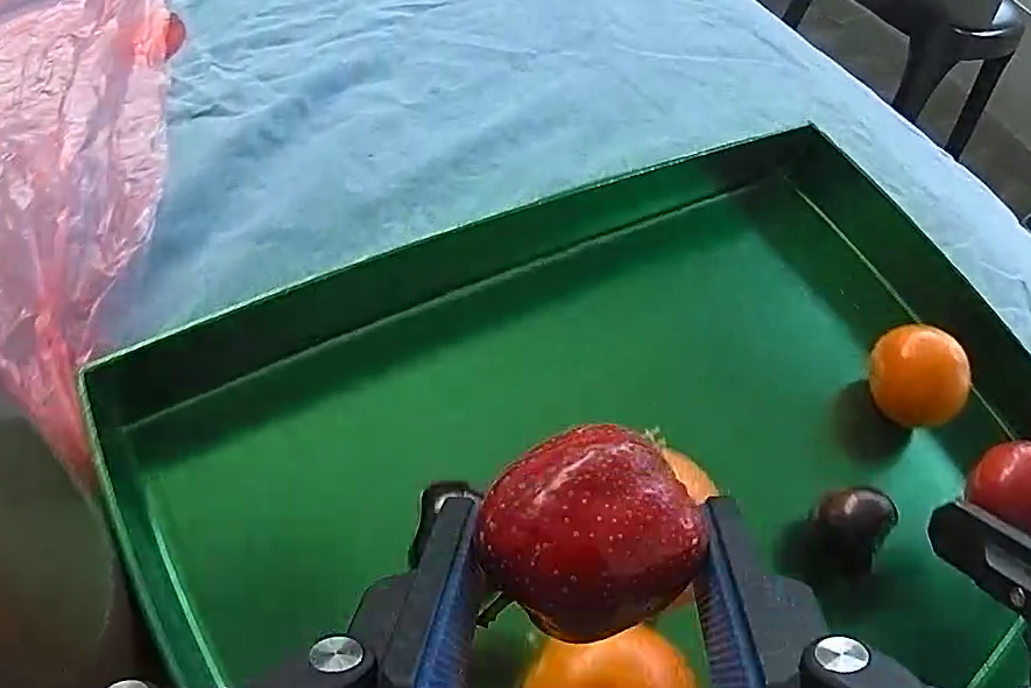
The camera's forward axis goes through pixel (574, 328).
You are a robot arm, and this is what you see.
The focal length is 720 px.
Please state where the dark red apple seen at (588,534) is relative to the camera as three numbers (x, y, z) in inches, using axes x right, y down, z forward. (0.0, 1.1, 3.9)
